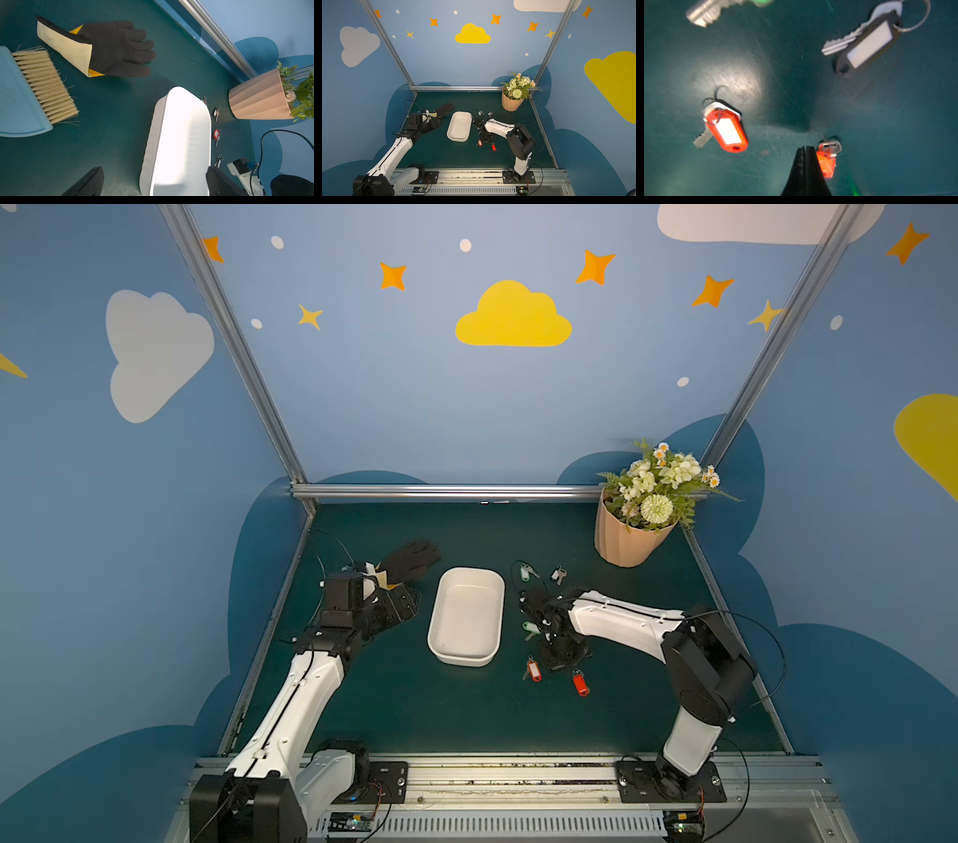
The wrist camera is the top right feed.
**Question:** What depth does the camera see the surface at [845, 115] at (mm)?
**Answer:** 107

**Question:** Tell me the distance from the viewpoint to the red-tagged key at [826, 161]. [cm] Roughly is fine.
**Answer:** 13

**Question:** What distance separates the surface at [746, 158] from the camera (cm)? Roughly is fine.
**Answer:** 12

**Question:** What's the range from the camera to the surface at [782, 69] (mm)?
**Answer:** 79

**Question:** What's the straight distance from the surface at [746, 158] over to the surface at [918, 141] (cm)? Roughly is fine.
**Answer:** 22

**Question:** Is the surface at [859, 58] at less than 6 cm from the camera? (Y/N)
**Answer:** N

